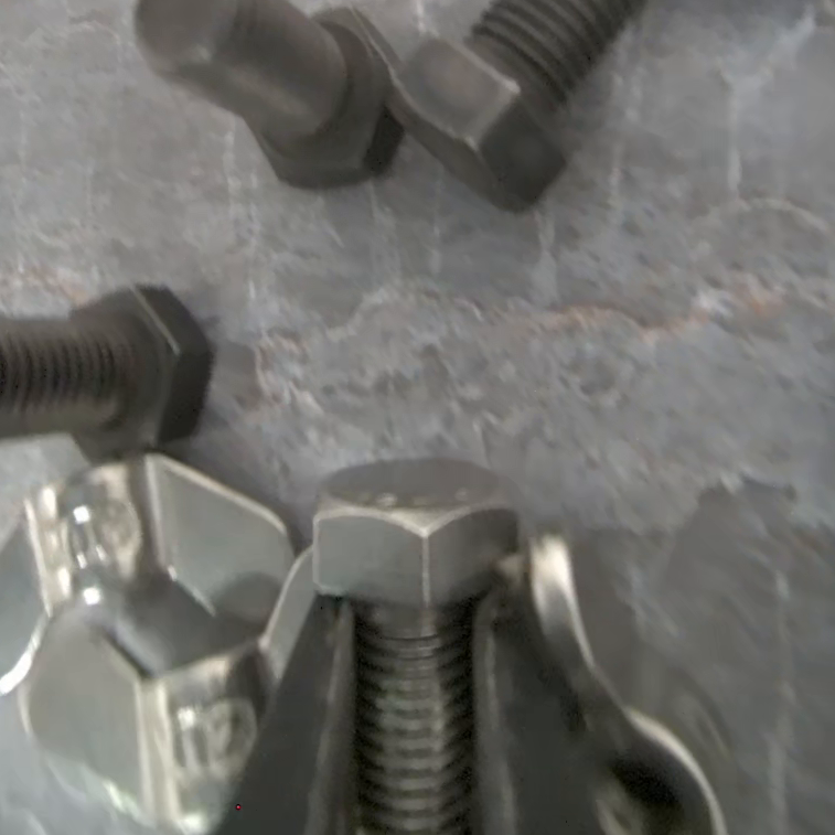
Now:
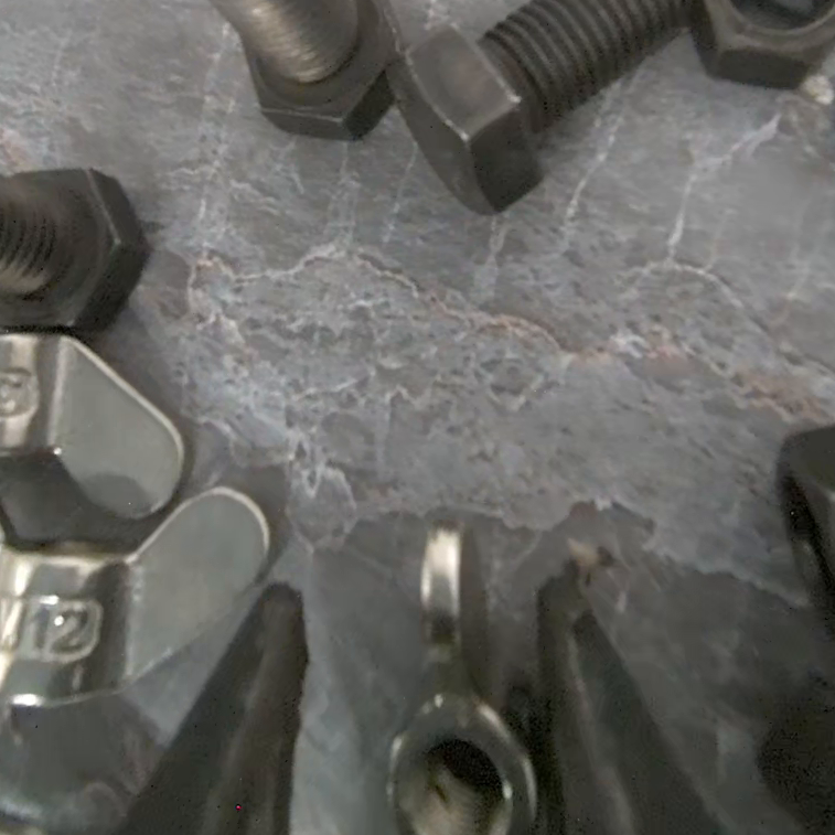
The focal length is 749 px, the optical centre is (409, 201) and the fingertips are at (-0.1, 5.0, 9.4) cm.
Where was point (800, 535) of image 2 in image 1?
out of view
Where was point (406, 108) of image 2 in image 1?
[414, 130]
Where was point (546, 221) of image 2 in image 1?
[591, 198]
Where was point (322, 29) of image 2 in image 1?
[307, 79]
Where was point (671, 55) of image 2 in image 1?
out of view
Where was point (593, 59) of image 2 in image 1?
[591, 17]
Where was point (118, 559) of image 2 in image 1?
[251, 648]
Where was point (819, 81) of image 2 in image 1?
out of view
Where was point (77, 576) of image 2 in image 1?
[218, 680]
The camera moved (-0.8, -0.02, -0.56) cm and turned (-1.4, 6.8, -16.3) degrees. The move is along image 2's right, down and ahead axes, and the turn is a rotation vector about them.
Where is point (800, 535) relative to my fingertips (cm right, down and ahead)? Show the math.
In image 1: out of view, so can't triangulate
Estimated depth ≈ 8.9 cm
Right of the camera ≈ 4.6 cm
Down from the camera ≈ 3.7 cm
Offset = (right, down, depth) − fingertips = (4.6, 3.7, 8.9) − (-0.1, 5.0, 9.4) = (4.7, -1.3, -0.5) cm
Would closing now pinch that exact spot? maybe
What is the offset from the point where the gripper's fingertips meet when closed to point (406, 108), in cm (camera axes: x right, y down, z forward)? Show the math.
In image 1: (414, 130)
Lens distortion: small
With the camera's turn undone = (414, 130) rotated by (1.4, -6.8, 16.3) degrees = (348, 103)
Shift in x = 348 − 406 = -58 px
Pixels from centre = 348 − 409 = -61 px
Depth = (focal length × move right − pixels from centre × move ahead) / shift = (749 × (-0.8) − (-61) × (-0.56)) / (-58) = (-599.2 − 34.16) / (-58) = -633.36 / (-58) = 10.9 cm
Right of the camera = (x − centre x) × depth / focal length = (406 − 409) × 10.9 / 749 = 0.0 cm
Down from the camera = (y − centre y) × depth / focal length = (108 − 201) × 10.9 / 749 = -1.4 cm
Offset = (right, down, depth) − fingertips = (0.0, -1.4, 10.9) − (-0.1, 5.0, 9.4) = (0.1, -6.4, 1.5) cm
Would closing now pinch that exact spot? no
